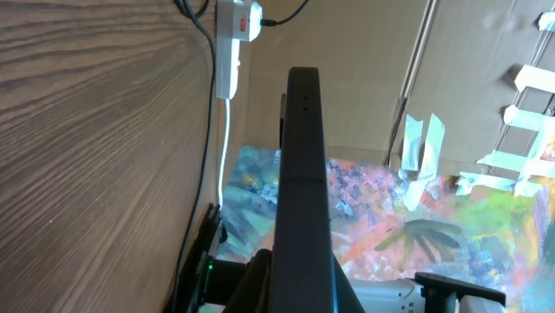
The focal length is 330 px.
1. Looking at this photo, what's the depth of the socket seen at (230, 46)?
~486 mm
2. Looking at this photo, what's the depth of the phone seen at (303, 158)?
~88 mm
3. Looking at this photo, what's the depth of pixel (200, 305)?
~467 mm
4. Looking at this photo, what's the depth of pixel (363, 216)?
~1138 mm
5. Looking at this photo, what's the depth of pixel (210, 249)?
~527 mm
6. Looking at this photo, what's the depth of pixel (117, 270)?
~270 mm
